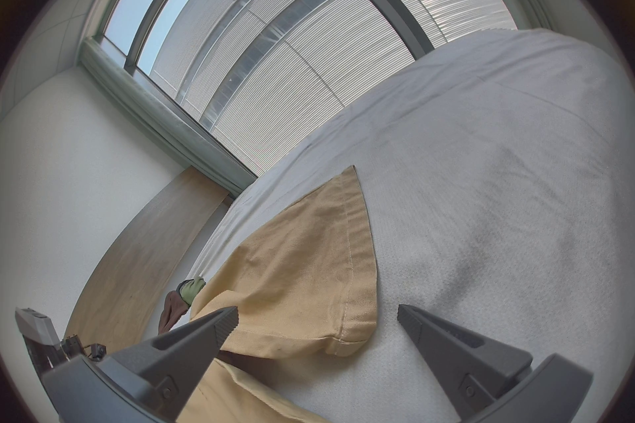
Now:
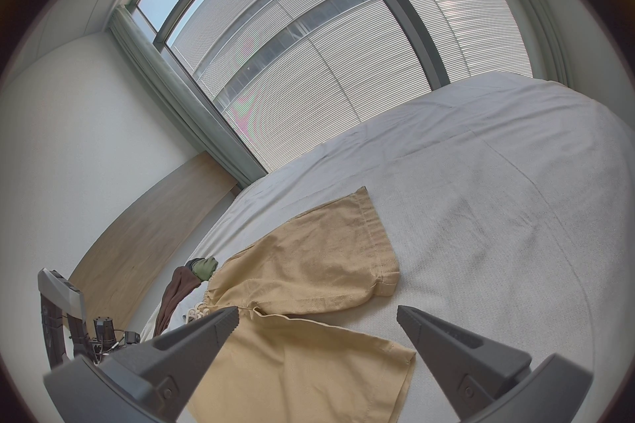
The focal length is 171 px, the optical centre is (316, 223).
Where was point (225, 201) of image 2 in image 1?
[218, 214]
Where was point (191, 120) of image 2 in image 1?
[171, 137]
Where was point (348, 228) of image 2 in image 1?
[331, 223]
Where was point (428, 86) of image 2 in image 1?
[413, 60]
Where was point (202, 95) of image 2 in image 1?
[182, 112]
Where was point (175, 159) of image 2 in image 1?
[161, 178]
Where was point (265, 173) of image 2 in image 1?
[255, 178]
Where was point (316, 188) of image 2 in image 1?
[298, 180]
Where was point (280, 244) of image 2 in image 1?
[253, 255]
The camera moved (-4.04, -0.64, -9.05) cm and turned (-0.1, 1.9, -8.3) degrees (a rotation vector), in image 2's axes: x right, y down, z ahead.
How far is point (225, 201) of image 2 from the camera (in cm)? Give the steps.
In image 1: (218, 214)
Lens distortion: too large to triangulate
Depth ~ 127.7 cm
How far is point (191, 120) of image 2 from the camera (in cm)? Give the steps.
In image 1: (171, 137)
Lens distortion: too large to triangulate
Depth ~ 98.5 cm
